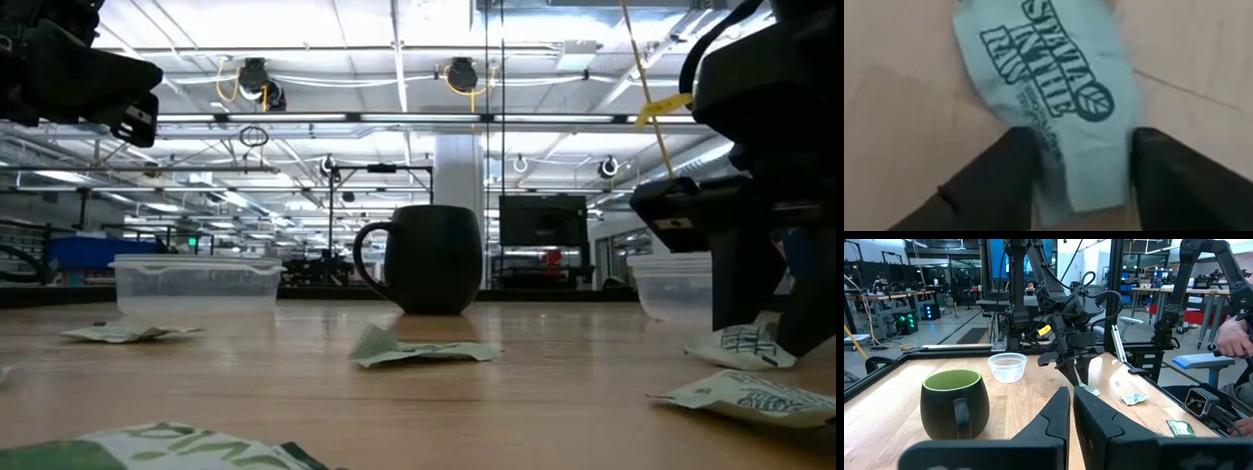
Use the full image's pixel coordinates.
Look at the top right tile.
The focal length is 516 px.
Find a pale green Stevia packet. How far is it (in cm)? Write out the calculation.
Location: (1052, 64)
Edge pixels: (988, 108), (1130, 60)
Apparent size = √((1130 - 988)² + (108 - 60)²) = 150 px
Actual size ≈ 3.2 cm
Depth = focal length · actual size / apparent size = 516 · 3.2 / 150 = 11.0 cm
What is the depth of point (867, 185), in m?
0.11
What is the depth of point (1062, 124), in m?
0.10
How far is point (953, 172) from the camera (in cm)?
10.9
